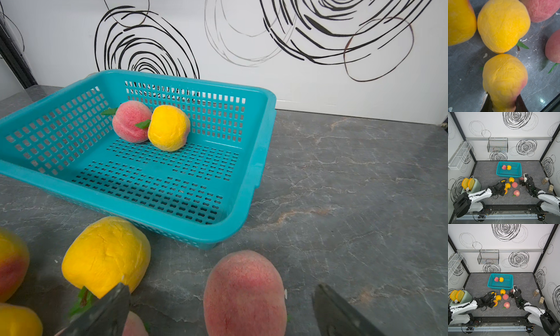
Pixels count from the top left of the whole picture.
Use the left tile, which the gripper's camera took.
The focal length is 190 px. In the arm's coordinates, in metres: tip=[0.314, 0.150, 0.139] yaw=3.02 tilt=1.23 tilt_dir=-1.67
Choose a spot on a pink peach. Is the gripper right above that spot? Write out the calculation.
Pink peach: at (244, 292)
Going straight down, the gripper lands at: (233, 305)
Offset right in the picture: about 0.009 m
Offset up in the picture: about 0.008 m
Picture right, in the arm's axes = (cos(yaw), sin(yaw)) = (cos(3.02), sin(3.02)) = (-0.993, 0.121)
Picture up, in the arm's axes = (-sin(yaw), cos(yaw)) = (-0.121, -0.993)
Move = offset right * picture right + offset up * picture up = 0.009 * (-0.993, 0.121) + 0.008 * (-0.121, -0.993) = (-0.010, -0.007) m
Target = tip + move = (0.314, 0.150) + (-0.010, -0.007) = (0.304, 0.143) m
Length of the move = sqrt((-0.010)^2 + (-0.007)^2) = 0.012 m
Lined up (within 0.02 m)? 0.012 < 0.02, so yes
